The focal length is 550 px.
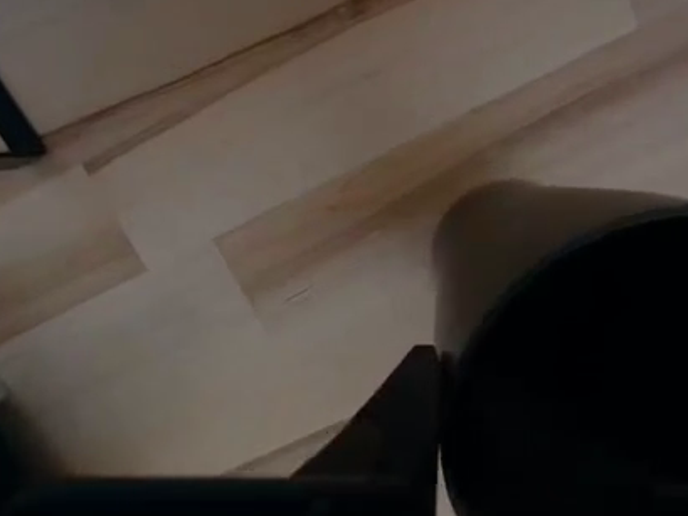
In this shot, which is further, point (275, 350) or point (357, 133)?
point (275, 350)

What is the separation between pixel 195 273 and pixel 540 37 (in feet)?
0.525

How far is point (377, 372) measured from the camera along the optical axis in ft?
0.757

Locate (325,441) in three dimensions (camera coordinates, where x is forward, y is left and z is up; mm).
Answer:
(240, 8, -82)

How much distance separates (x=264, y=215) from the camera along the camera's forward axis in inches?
8.57

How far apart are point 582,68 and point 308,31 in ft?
0.335

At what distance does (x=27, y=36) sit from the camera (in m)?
0.207

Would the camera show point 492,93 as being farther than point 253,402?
No

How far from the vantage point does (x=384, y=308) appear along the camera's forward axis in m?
0.224

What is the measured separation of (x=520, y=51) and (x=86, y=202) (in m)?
0.174

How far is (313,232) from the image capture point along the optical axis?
21.8cm

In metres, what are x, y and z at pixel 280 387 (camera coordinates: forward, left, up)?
(0.234, 0.027, -0.056)

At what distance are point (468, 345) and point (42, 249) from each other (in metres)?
0.198

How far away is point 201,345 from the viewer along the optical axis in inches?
9.13

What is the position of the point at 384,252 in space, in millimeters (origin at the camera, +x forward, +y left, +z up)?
(219, -17, 2)

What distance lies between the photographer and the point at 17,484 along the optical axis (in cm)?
22.6

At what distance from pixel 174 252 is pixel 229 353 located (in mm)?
47

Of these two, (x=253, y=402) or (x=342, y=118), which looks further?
(x=253, y=402)

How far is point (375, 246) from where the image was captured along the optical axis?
21.8 cm

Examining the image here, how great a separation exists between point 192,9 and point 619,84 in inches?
6.26

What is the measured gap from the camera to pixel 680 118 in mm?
200
